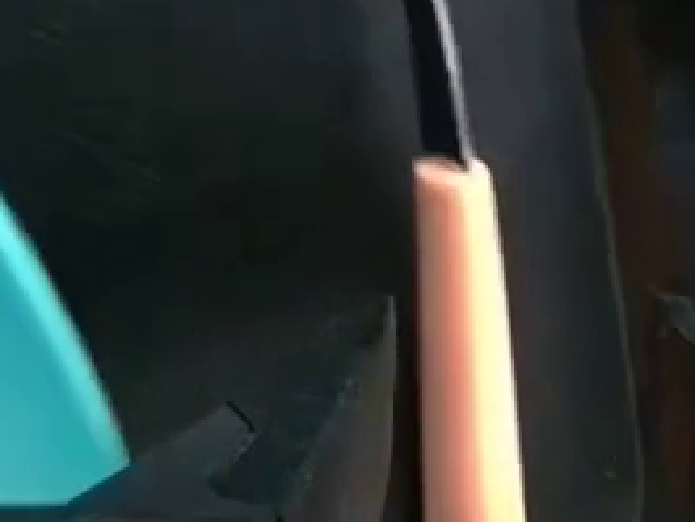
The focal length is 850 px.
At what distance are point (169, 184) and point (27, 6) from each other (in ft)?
0.087

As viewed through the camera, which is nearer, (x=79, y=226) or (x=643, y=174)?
(x=79, y=226)

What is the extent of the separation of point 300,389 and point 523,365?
79 mm

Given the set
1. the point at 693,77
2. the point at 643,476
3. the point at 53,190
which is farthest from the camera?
the point at 643,476

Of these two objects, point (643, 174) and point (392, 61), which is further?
point (643, 174)

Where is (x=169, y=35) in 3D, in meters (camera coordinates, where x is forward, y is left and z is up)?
(0.104, 0.021, 0.027)

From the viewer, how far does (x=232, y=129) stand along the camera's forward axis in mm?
111

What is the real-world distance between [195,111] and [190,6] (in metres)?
0.013

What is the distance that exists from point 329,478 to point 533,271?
0.268ft

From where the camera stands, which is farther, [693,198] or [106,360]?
[693,198]

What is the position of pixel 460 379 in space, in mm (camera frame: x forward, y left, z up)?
(123, -16, -17)

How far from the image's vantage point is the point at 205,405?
0.124 meters

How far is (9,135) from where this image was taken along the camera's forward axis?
10.0cm

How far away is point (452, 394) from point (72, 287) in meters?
0.053

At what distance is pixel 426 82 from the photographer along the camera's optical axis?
0.379ft

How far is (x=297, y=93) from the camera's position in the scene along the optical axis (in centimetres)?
11.3

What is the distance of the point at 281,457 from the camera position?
2.63 inches

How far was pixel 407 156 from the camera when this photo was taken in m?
0.124

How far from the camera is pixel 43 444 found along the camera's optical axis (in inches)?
4.02

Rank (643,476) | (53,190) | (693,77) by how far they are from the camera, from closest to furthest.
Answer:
(53,190)
(693,77)
(643,476)

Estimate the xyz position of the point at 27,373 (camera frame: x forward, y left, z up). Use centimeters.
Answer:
(10.0, 3.5, -1.2)

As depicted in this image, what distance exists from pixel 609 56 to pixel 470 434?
63 mm

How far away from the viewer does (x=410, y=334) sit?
0.133 metres
